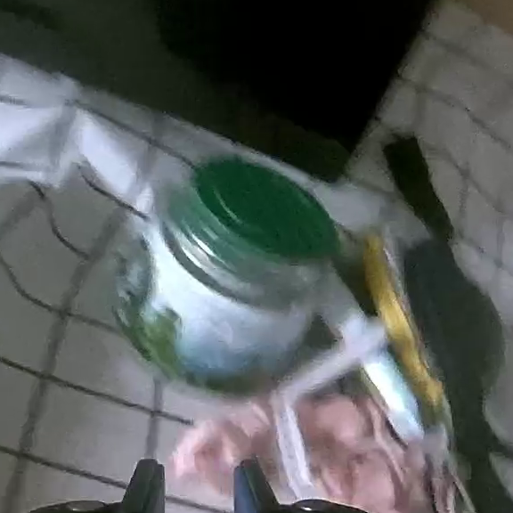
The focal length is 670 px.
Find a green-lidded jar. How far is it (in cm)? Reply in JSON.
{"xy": [226, 267], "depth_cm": 24.4}
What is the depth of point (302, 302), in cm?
26.0
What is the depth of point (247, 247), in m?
0.240
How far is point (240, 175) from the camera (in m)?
0.266
